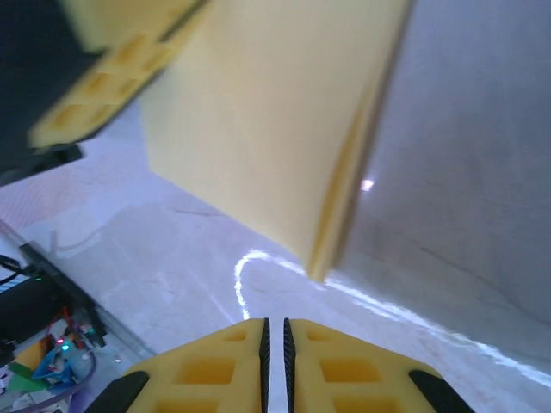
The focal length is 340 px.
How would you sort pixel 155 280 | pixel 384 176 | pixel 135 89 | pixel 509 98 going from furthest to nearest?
pixel 155 280
pixel 135 89
pixel 384 176
pixel 509 98

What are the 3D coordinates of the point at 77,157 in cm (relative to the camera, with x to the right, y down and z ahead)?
(-7.9, -2.1, 13.6)

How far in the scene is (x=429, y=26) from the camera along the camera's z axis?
2.44 inches

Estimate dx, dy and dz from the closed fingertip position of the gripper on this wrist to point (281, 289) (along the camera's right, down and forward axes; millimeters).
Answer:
(2, -4, 35)

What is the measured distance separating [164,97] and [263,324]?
0.287 ft

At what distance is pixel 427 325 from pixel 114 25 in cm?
10.3

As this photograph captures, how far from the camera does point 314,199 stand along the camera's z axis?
98mm

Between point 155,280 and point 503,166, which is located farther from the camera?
point 155,280

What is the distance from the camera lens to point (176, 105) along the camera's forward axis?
0.12 m

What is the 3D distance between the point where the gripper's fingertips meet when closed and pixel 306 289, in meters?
0.03

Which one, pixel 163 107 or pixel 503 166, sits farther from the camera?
pixel 163 107

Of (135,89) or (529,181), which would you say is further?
(135,89)

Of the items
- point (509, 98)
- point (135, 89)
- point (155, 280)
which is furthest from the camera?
point (155, 280)

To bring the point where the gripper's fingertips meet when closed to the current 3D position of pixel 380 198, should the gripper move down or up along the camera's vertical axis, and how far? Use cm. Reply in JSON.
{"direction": "up", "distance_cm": 3.7}

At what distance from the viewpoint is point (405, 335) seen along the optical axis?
0.10 m

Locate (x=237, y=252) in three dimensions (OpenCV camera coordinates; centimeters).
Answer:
(-1.4, 1.8, 13.6)

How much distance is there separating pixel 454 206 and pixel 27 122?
0.09 meters

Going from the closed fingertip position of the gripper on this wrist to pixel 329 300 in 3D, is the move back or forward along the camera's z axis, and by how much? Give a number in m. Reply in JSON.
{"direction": "forward", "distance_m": 0.020}

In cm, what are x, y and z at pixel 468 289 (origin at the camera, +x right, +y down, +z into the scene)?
(4.7, 1.9, 8.0)

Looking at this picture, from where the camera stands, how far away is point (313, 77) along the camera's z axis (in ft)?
0.27

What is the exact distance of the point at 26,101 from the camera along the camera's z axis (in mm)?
65

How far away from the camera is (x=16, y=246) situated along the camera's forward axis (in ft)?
1.70

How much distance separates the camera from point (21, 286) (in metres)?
0.39

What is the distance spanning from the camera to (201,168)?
0.13m

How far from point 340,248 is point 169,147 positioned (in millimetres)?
79

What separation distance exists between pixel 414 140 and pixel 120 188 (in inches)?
6.14
